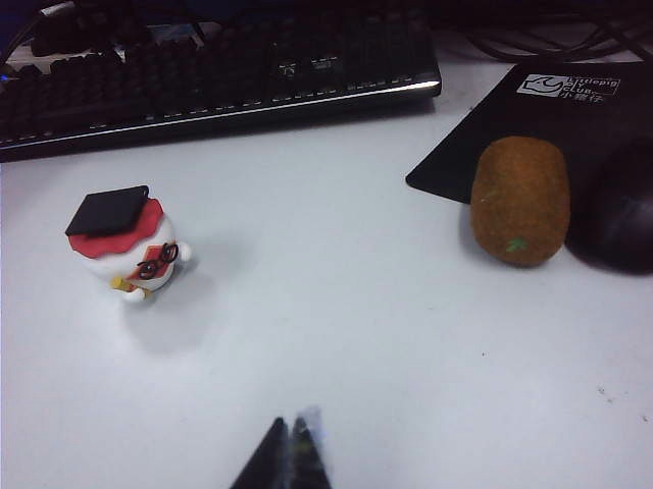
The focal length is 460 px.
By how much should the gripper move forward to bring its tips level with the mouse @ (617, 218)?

Close to 15.9cm.

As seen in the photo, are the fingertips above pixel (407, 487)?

Yes.

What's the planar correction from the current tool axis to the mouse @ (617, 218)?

Move the gripper 15.7cm right and 3.7cm down.

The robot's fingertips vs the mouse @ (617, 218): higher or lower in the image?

In the image, the robot's fingertips appear lower than the mouse @ (617, 218).

